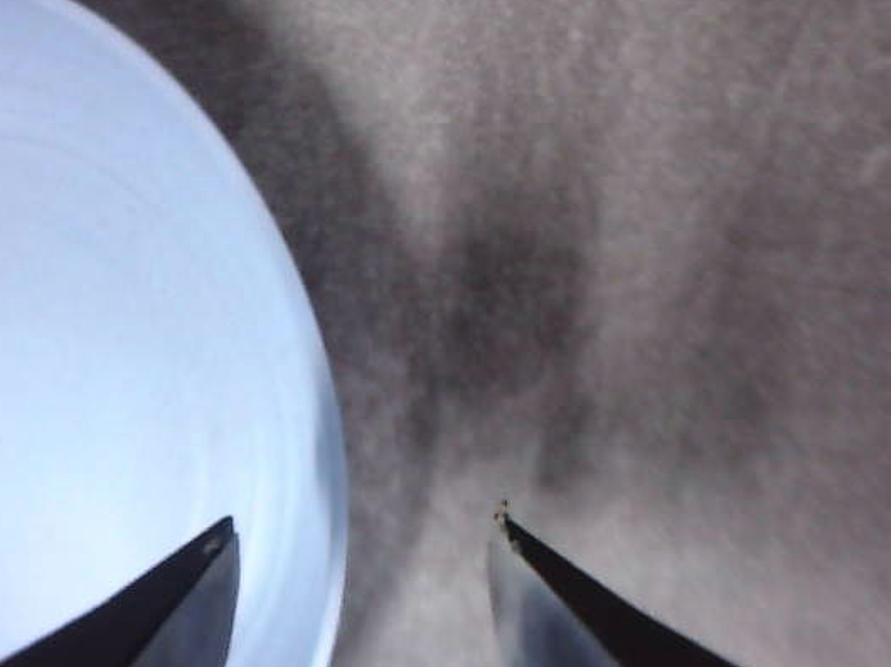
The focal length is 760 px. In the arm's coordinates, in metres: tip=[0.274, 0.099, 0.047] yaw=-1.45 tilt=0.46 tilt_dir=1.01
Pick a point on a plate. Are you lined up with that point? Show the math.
Plate: pixel (73, 368)
Spot straight below the gripper: (429, 522)
Gap right in the picture ≈ -0.081 m
Gap up in the picture ≈ 0.029 m
Picture right, in the arm's axes = (cos(yaw), sin(yaw)) = (cos(-1.45), sin(-1.45)) = (0.121, -0.993)
Picture up, in the arm's axes = (-sin(yaw), cos(yaw)) = (0.993, 0.121)
Move = gap right × picture right + gap up × picture up = -0.081 × (0.121, -0.993) + 0.029 × (0.993, 0.121) = (0.019, 0.084) m
Target = tip + move = (0.274, 0.099) + (0.019, 0.084) = (0.293, 0.183) m
Length of the move = √(0.019² + 0.084²) = 0.086 m
Lined up (within 0.02 m)? 0.086 ≥ 0.02, so no
